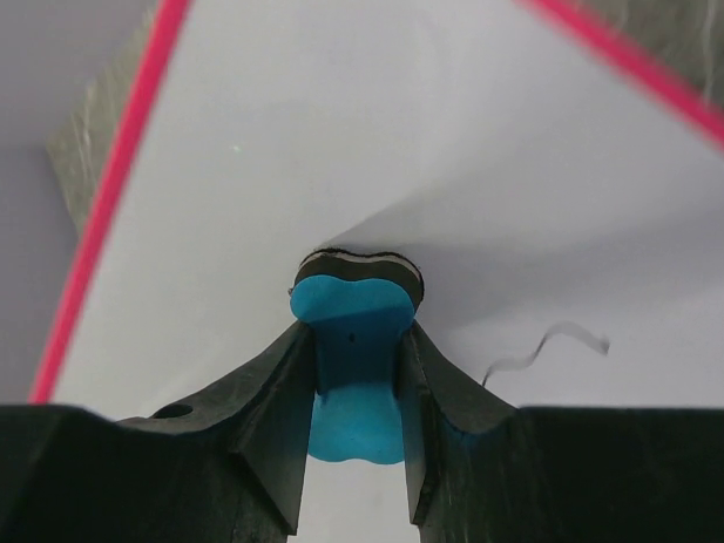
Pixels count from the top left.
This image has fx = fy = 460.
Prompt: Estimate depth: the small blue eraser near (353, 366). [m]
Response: Roughly 0.100 m from the viewpoint.

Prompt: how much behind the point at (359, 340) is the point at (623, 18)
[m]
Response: That's about 0.080 m.

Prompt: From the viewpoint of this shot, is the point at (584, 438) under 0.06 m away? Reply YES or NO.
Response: YES

